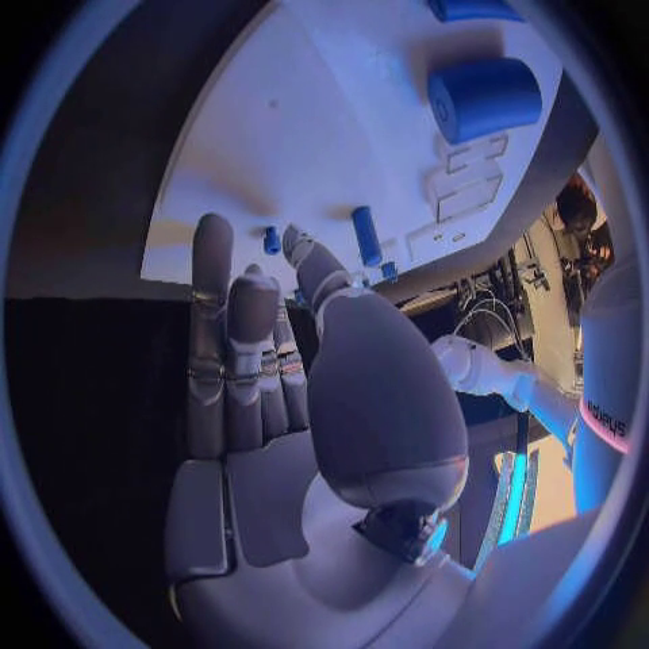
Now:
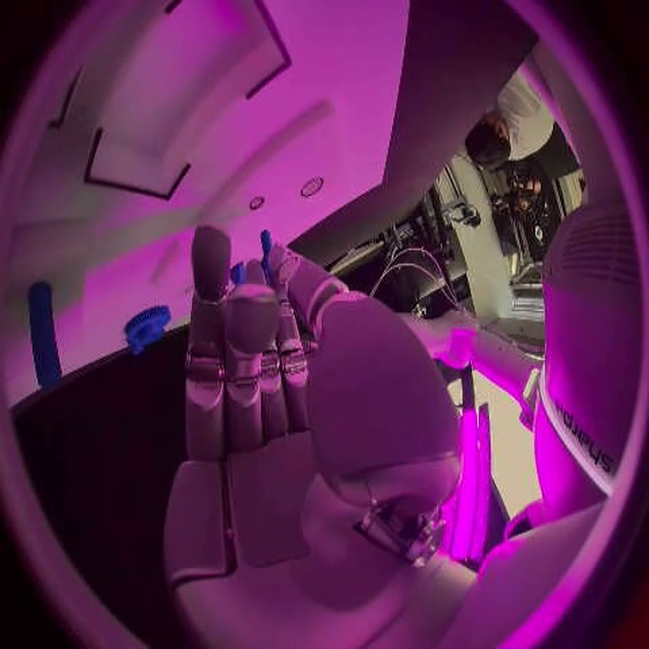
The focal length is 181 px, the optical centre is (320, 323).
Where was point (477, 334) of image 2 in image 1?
[538, 381]
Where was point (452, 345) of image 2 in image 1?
[515, 385]
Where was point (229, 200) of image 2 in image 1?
[429, 229]
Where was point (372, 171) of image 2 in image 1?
[482, 232]
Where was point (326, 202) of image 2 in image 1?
[454, 245]
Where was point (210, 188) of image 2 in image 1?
[430, 220]
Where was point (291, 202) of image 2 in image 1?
[444, 240]
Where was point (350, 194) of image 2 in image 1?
[466, 243]
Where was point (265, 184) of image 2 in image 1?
[445, 228]
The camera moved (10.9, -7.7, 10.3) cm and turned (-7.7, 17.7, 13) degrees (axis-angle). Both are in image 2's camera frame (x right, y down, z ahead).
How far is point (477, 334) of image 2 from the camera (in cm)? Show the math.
In image 1: (538, 381)
Lens distortion: too large to triangulate
Estimated depth ≈ 38.0 cm
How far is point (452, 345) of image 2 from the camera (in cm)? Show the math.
In image 1: (515, 385)
Lens distortion: too large to triangulate
Estimated depth ≈ 40.6 cm
